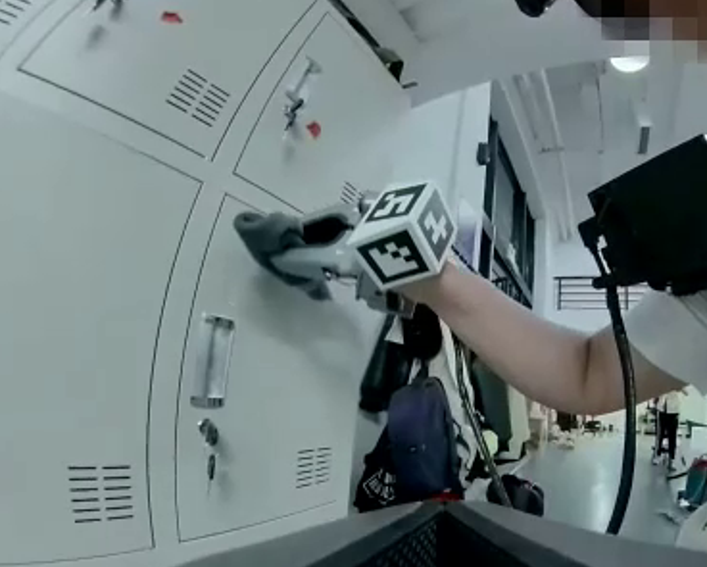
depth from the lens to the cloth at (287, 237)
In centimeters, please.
Estimated at 34.3 centimeters.

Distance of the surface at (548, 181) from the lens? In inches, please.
Close to 168.9 inches.

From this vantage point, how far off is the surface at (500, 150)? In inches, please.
That's 146.2 inches.

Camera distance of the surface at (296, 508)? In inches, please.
Close to 14.7 inches.

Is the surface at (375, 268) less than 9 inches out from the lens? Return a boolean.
False

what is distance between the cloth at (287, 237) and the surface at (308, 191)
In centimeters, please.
Straight line: 15.7 centimeters.

